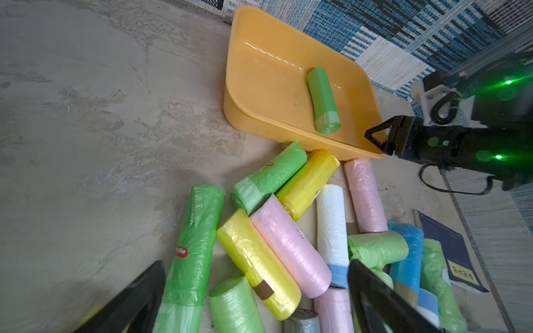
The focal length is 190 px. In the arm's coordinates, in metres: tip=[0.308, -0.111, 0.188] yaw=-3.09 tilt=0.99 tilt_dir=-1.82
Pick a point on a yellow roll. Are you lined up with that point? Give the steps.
Yellow roll: pixel (308, 182)
Where the gripper would land if it went straight down: (207, 263)
Gap right in the picture ≈ 0.141 m
Gap up in the picture ≈ 0.105 m
Picture right, in the arm's axes = (cos(yaw), sin(yaw)) = (cos(-3.09), sin(-3.09)) = (-0.999, -0.052)
Picture up, in the arm's axes = (-sin(yaw), cos(yaw)) = (0.052, -0.999)
Move = gap right × picture right + gap up × picture up = 0.141 × (-0.999, -0.052) + 0.105 × (0.052, -0.999) = (-0.135, -0.112) m
New position = tip + move = (0.308, -0.111) + (-0.135, -0.112) = (0.173, -0.223) m
Distance to move = √((-0.135)² + (-0.112)²) = 0.175 m
Lined up (within 0.02 m)? 0.175 ≥ 0.02, so no
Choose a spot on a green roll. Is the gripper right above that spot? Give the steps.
Green roll: pixel (268, 175)
Where the gripper would land if it went straight down: (207, 263)
Gap right in the picture ≈ 0.074 m
Gap up in the picture ≈ 0.105 m
Picture right, in the arm's axes = (cos(yaw), sin(yaw)) = (cos(-3.09), sin(-3.09)) = (-0.999, -0.052)
Picture up, in the arm's axes = (-sin(yaw), cos(yaw)) = (0.052, -0.999)
Move = gap right × picture right + gap up × picture up = 0.074 × (-0.999, -0.052) + 0.105 × (0.052, -0.999) = (-0.068, -0.109) m
New position = tip + move = (0.308, -0.111) + (-0.068, -0.109) = (0.240, -0.220) m
Distance to move = √((-0.068)² + (-0.109)²) = 0.128 m
Lined up (within 0.02 m)? 0.128 ≥ 0.02, so no
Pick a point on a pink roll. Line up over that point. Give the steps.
Pink roll: pixel (364, 196)
Where the gripper would land if it went straight down: (207, 263)
Gap right in the picture ≈ 0.283 m
Gap up in the picture ≈ 0.104 m
Picture right, in the arm's axes = (cos(yaw), sin(yaw)) = (cos(-3.09), sin(-3.09)) = (-0.999, -0.052)
Picture up, in the arm's axes = (-sin(yaw), cos(yaw)) = (0.052, -0.999)
Move = gap right × picture right + gap up × picture up = 0.283 × (-0.999, -0.052) + 0.104 × (0.052, -0.999) = (-0.277, -0.119) m
New position = tip + move = (0.308, -0.111) + (-0.277, -0.119) = (0.031, -0.230) m
Distance to move = √((-0.277)² + (-0.119)²) = 0.301 m
Already lined up (within 0.02 m)? 0.301 ≥ 0.02, so no
